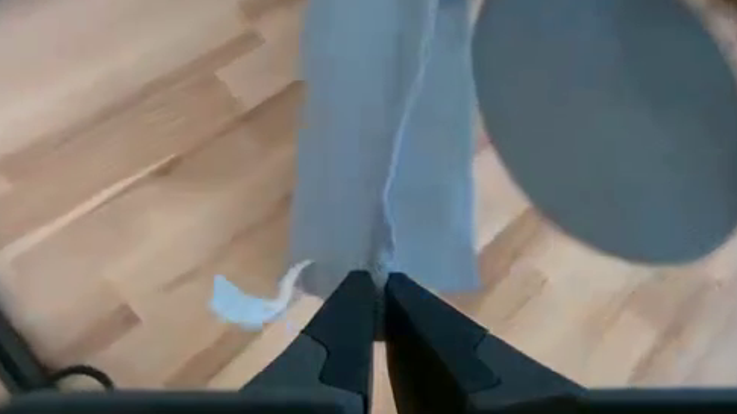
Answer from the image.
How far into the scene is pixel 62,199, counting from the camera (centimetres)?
Relative to the camera, pixel 62,199 sits at a depth of 34.2 centimetres.
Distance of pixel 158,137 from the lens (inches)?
The camera sees pixel 158,137 at a depth of 14.7 inches.
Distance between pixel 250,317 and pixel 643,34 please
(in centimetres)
Between pixel 250,317 and pixel 643,34, the distance is 52.5 centimetres.
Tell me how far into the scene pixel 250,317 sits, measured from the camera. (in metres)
In this image, the depth of pixel 250,317 is roughly 0.362 metres.
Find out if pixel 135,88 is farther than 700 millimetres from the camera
No.
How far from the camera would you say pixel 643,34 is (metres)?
From where the picture was taken, pixel 643,34 is about 0.567 metres away.
